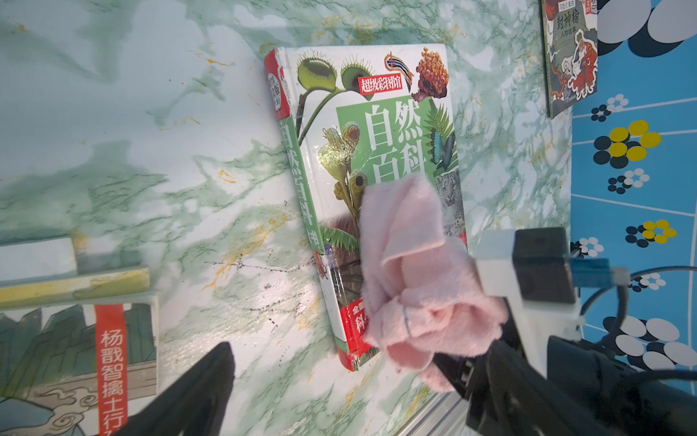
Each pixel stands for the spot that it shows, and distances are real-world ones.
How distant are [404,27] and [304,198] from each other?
19.7cm

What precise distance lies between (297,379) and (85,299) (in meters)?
0.162

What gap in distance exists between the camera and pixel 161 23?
6.12 inches

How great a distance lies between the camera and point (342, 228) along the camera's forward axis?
0.216 metres

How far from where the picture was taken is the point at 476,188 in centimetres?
35.6

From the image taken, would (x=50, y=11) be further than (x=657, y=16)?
No

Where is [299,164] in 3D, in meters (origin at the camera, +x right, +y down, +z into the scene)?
(-0.036, -0.038, 0.196)

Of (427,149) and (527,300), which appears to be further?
(427,149)

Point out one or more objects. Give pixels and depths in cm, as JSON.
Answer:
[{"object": "pink cloth", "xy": [409, 272], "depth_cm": 19.0}]

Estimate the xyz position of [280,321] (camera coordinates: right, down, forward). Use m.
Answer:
(-0.056, 0.080, 0.222)

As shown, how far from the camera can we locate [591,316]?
63.1 centimetres

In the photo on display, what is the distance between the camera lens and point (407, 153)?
0.248 metres

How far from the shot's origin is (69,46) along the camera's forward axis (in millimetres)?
137

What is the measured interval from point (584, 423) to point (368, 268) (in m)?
0.159

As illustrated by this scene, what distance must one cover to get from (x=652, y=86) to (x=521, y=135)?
318mm

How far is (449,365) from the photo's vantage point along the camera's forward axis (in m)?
0.219

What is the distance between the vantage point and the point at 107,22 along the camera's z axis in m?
0.143

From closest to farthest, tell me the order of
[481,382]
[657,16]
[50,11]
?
[50,11] < [481,382] < [657,16]
